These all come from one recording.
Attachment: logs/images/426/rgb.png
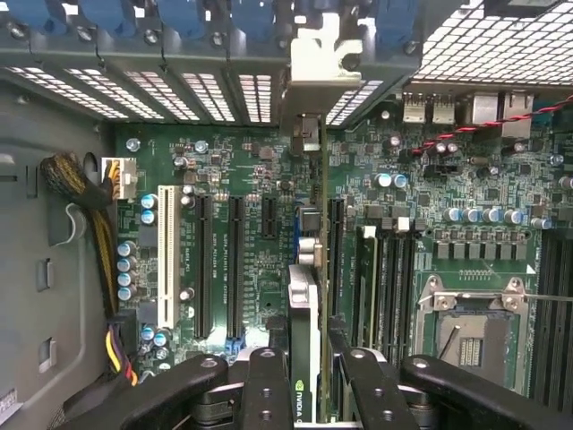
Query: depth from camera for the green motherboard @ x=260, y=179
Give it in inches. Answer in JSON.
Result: {"answer_in": 8.7}
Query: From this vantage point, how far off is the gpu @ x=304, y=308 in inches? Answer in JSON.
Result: {"answer_in": 5.2}
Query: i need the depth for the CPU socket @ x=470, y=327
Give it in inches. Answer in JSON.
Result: {"answer_in": 9.1}
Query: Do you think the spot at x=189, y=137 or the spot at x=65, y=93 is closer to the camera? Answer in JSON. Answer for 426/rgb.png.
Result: {"answer": "spot at x=65, y=93"}
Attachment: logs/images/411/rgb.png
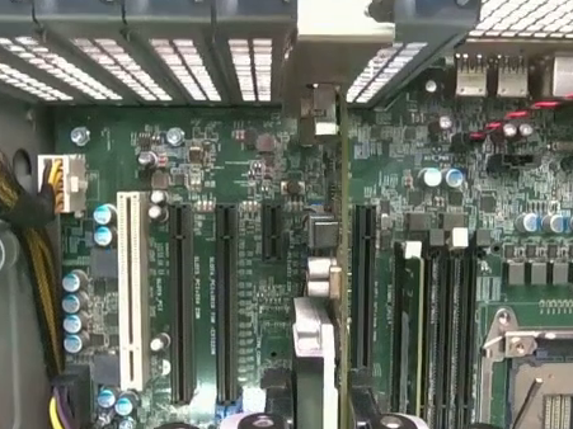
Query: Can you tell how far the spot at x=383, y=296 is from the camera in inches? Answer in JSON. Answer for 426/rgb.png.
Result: {"answer_in": 9.0}
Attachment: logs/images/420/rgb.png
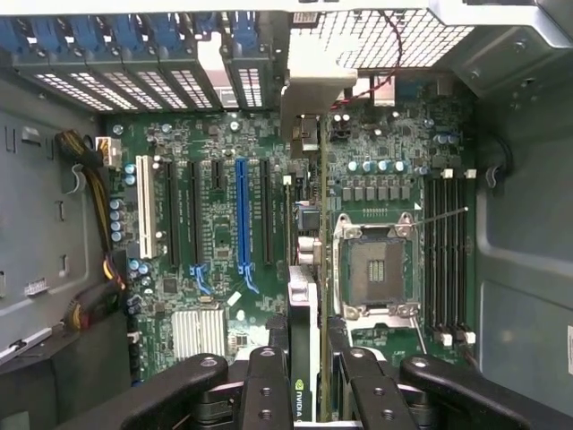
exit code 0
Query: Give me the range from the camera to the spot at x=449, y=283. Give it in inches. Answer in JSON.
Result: {"answer_in": 12.3}
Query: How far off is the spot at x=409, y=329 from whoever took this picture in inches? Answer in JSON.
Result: {"answer_in": 12.3}
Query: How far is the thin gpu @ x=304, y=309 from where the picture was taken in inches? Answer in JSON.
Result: {"answer_in": 5.2}
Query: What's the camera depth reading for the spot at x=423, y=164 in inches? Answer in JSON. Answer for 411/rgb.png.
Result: {"answer_in": 9.0}
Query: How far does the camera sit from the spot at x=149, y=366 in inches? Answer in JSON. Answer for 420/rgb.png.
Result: {"answer_in": 12.2}
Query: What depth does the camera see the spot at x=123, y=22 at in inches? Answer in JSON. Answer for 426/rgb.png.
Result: {"answer_in": 3.9}
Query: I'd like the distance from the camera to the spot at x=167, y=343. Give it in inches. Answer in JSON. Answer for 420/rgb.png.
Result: {"answer_in": 12.2}
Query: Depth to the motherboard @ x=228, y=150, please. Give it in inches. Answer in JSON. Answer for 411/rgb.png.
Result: {"answer_in": 8.8}
